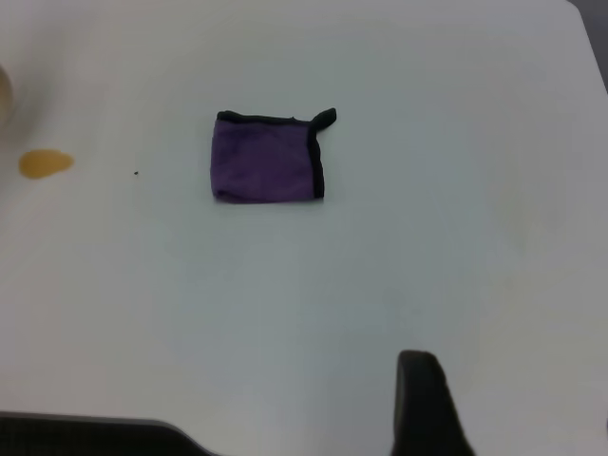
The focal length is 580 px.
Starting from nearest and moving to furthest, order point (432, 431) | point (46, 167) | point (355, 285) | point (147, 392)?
point (432, 431) < point (147, 392) < point (355, 285) < point (46, 167)

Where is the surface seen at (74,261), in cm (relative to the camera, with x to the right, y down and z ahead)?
(-20.6, 2.6, 53.3)

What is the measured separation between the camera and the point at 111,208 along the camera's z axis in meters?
0.57

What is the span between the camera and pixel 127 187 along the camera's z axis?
0.58m

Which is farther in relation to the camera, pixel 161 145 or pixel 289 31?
pixel 289 31

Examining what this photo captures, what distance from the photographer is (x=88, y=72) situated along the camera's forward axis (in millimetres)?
665

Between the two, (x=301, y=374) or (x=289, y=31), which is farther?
(x=289, y=31)

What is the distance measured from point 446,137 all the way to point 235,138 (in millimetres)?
229

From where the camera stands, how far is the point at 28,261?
53.2 cm

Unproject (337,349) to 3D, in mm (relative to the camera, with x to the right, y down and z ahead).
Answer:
(33, 99, 495)

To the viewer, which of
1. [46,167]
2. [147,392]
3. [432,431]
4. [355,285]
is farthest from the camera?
[46,167]

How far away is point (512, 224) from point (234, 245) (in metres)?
0.27

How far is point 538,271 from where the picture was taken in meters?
0.54

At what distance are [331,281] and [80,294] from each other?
0.735 feet

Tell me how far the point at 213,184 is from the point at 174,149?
0.254 feet

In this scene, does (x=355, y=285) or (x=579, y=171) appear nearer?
(x=355, y=285)

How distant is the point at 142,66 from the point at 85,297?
298mm

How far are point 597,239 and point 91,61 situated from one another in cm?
57.7

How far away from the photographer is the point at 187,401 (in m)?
0.47

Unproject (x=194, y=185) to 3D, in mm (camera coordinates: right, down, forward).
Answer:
(-106, -48, 584)

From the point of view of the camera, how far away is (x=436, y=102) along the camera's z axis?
658 mm

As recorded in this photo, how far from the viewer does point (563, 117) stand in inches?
25.62

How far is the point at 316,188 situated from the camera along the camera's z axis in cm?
56.8
